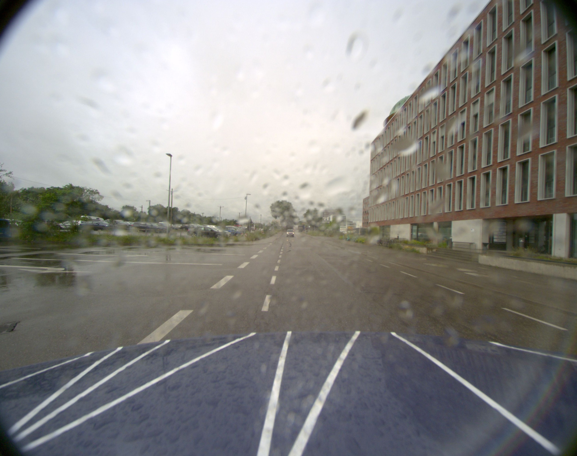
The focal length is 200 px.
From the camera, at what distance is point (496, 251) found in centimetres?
1584

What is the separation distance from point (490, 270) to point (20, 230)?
3489 centimetres

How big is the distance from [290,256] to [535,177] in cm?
1684

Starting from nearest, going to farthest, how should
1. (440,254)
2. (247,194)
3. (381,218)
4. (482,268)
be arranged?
(482,268), (440,254), (247,194), (381,218)

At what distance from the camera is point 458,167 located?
1980cm

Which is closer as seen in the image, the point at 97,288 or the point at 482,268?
the point at 97,288

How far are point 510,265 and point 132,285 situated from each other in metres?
16.6

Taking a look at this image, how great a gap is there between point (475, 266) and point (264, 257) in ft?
39.4

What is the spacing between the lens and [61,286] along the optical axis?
5.68 meters

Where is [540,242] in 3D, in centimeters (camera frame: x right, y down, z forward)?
(2081, 102, 1680)

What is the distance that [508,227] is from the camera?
16.8 meters

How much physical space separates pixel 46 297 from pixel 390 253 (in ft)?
62.0

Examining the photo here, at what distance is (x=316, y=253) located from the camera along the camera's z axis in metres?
14.0

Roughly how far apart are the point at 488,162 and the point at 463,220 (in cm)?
518

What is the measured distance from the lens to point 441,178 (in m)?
22.3

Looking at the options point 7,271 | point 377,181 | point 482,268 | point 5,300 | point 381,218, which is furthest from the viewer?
point 377,181

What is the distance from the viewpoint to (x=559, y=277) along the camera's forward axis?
850cm

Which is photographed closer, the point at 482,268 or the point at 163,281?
the point at 163,281

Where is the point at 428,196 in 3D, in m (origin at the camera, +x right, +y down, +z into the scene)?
(16.60, -4.04, 24.24)

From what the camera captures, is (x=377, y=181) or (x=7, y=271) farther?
(x=377, y=181)

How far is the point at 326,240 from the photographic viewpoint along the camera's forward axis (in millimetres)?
35150

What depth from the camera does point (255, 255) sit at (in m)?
13.4

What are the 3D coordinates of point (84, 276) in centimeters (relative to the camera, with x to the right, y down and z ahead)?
(-683, 154, 676)
